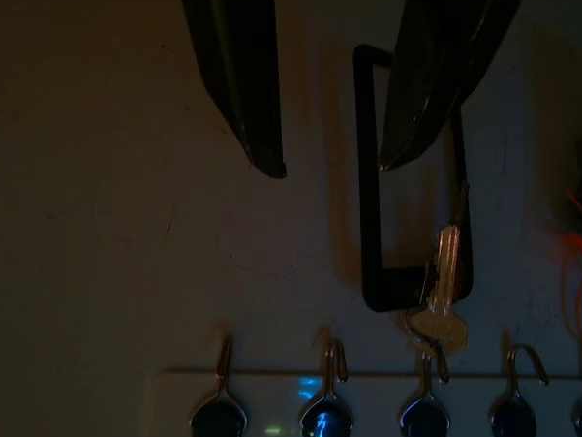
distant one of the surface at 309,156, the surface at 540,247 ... the surface at 540,247
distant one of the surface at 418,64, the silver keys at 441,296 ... the silver keys at 441,296
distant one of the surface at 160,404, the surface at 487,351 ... the surface at 487,351
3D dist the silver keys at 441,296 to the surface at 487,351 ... 44 mm
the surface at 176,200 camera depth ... 147 mm
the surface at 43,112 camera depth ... 142 mm
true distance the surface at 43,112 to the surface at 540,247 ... 226 mm
